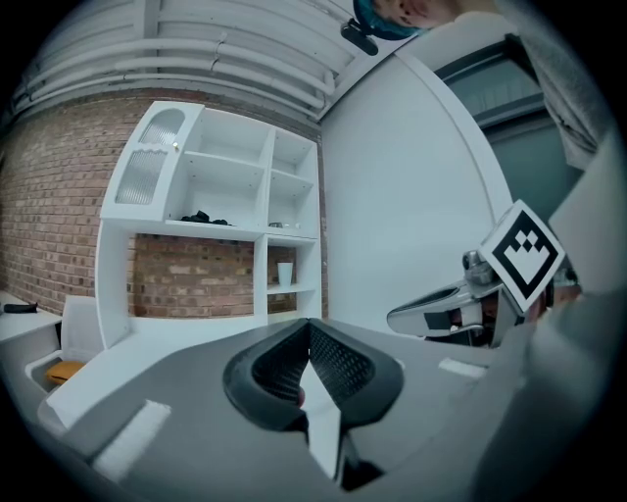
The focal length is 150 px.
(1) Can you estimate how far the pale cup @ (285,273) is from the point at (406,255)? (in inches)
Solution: My estimate is 25.2 inches.
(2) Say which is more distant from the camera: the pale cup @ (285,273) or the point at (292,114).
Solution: The point at (292,114), I'd say.
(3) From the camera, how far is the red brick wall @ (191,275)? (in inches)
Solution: It's roughly 27.3 inches from the lens.
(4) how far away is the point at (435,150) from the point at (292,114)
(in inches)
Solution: Looks like 51.6 inches.
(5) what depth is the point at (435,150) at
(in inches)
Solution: Somewhere near 20.9 inches.
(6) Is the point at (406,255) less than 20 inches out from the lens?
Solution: no
